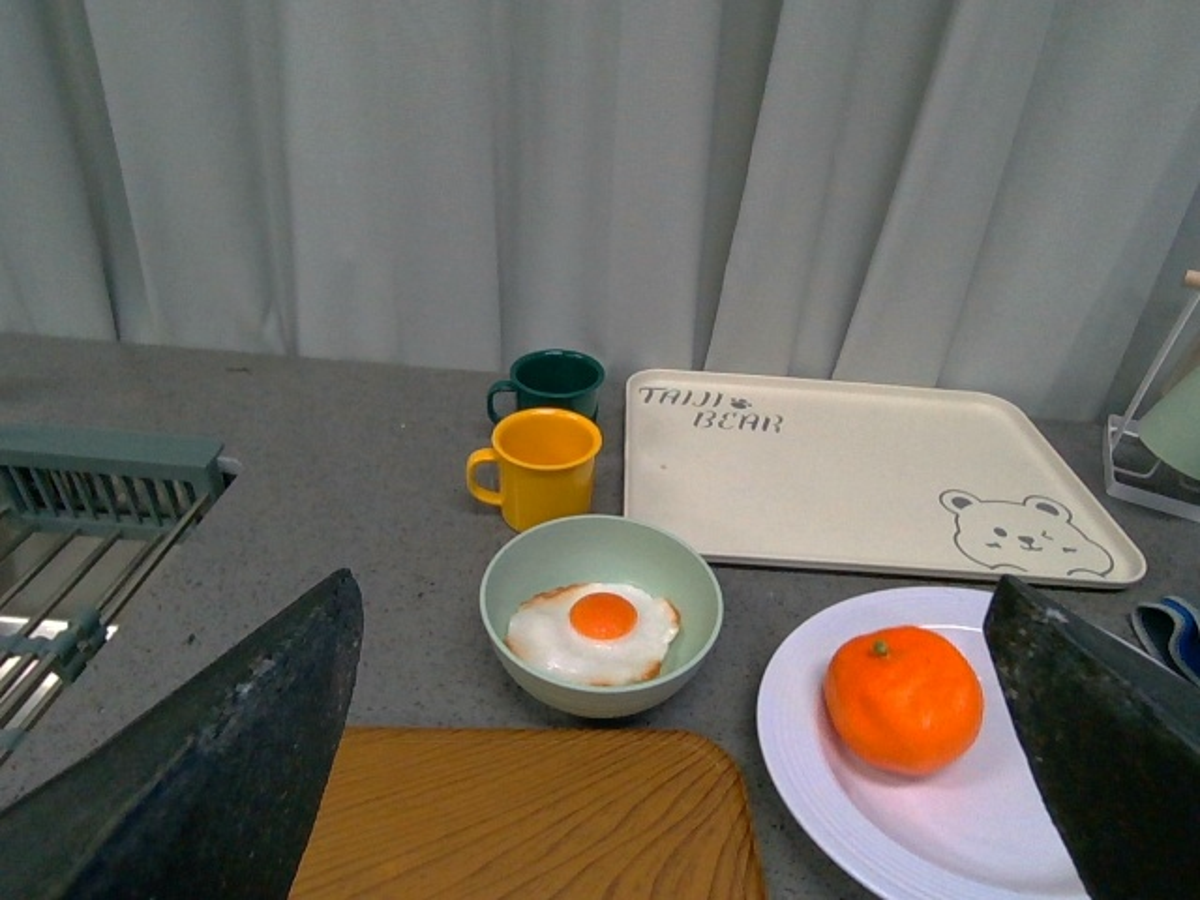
Would it be a mistake to say the orange seen at column 902, row 689 is bigger than the green bowl seen at column 576, row 548?
Answer:
yes
Which half of the photo, left or right, would you crop off to keep the orange seen at column 902, row 689?
Answer:
left
